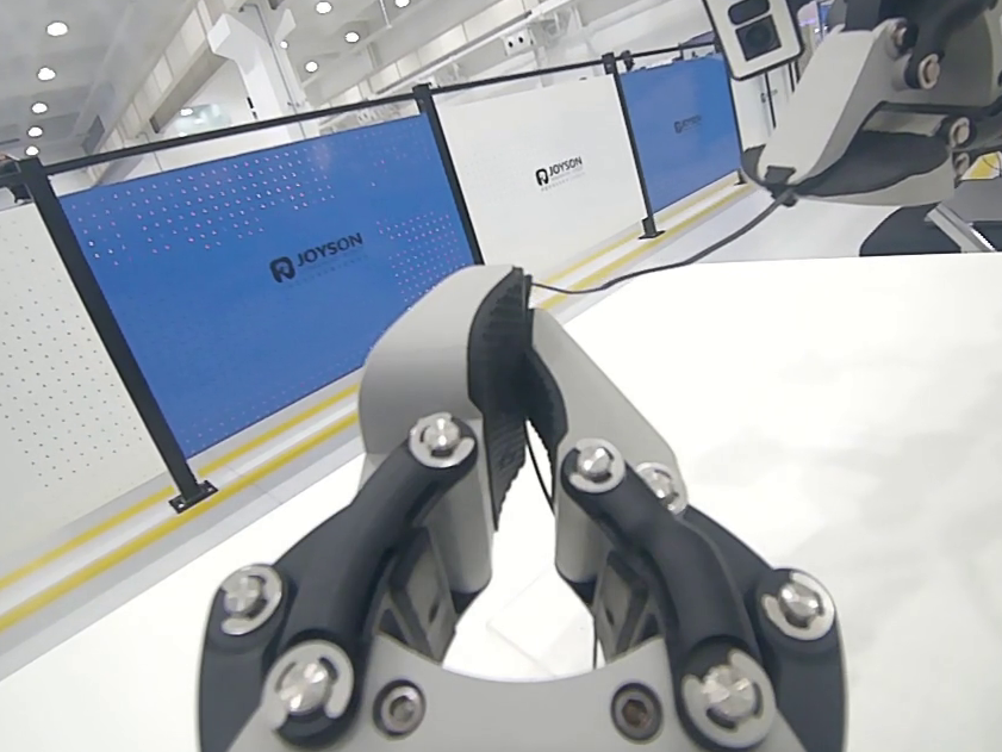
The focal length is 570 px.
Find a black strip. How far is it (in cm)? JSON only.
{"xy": [48, 204], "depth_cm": 156.6}
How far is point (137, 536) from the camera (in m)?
1.784
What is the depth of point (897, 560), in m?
0.253
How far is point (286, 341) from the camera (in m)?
2.114
